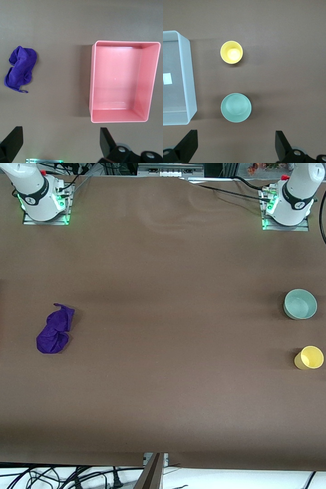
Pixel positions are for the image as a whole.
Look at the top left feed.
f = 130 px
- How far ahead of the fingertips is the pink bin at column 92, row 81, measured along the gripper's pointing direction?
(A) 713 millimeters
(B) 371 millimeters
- B
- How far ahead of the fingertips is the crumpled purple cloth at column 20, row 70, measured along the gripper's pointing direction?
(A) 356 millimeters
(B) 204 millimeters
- A
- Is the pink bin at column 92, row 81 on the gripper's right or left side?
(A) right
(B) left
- A
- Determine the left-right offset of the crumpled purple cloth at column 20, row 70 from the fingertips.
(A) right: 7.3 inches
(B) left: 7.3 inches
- B
